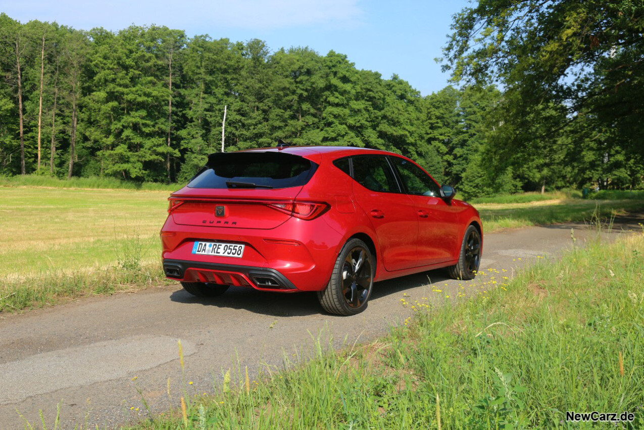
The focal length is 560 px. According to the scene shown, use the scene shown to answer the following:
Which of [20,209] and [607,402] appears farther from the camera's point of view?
[20,209]

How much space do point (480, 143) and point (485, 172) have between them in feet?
193

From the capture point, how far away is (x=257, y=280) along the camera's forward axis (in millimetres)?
5324

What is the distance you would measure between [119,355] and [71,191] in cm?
5353

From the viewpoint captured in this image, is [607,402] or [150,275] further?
[150,275]

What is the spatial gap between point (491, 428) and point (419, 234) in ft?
14.7

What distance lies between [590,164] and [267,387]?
72694 millimetres

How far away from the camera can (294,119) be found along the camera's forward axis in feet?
232

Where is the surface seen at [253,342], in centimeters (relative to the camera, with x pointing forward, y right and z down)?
(479, -59, 109)

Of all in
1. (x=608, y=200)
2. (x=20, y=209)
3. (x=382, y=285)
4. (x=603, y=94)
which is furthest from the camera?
(x=608, y=200)

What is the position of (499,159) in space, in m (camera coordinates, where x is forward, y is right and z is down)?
(20.84, 6.63, -2.06)

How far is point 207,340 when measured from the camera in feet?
15.9

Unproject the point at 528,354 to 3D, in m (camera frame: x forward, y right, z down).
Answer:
(3.38, 1.25, 0.84)

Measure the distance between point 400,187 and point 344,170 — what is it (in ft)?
3.69

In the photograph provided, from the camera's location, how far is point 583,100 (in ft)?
68.0

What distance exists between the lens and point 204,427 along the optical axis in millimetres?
2357

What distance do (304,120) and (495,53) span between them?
5155cm

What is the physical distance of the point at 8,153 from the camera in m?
63.4

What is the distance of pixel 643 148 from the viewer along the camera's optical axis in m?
21.4

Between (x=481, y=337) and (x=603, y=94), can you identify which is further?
(x=603, y=94)

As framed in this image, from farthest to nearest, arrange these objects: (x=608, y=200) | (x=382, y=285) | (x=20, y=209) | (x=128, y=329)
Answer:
(x=608, y=200) → (x=20, y=209) → (x=382, y=285) → (x=128, y=329)

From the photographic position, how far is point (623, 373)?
293 centimetres

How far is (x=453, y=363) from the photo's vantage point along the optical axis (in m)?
3.43
